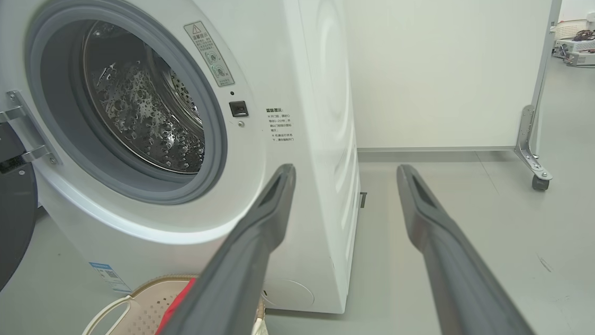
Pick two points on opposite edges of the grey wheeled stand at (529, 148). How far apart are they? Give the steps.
Real size ≈ 24.6 cm
Edge pixels: (521, 115), (540, 190)
Size in the image = √((540 − 521)² + (190 − 115)²) = 77 px
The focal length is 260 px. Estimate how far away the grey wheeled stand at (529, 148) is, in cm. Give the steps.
Distance = focal length × real size / size in the image = 260 × 24.6 / 77 = 83.1 cm
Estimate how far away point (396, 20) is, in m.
0.77
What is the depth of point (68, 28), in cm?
34.3
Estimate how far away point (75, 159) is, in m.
0.43
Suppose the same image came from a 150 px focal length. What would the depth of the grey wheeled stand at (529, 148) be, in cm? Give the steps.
Distance = focal length × real size / size in the image = 150 × 24.6 / 77 = 47.9 cm
